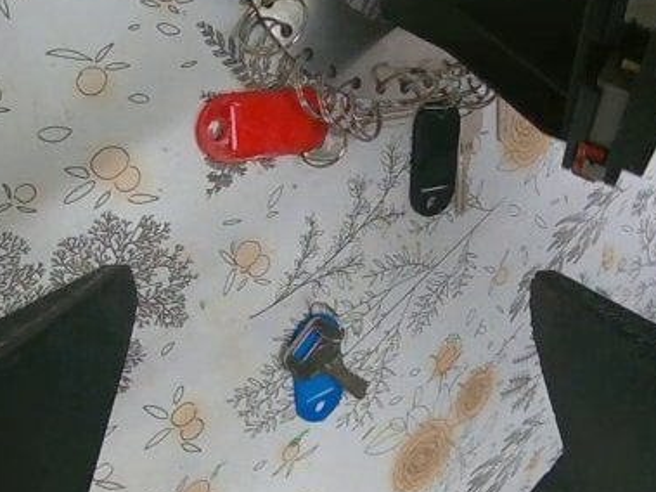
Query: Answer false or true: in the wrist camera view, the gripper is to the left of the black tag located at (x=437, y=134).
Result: true
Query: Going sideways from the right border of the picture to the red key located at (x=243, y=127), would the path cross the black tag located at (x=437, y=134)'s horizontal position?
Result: yes
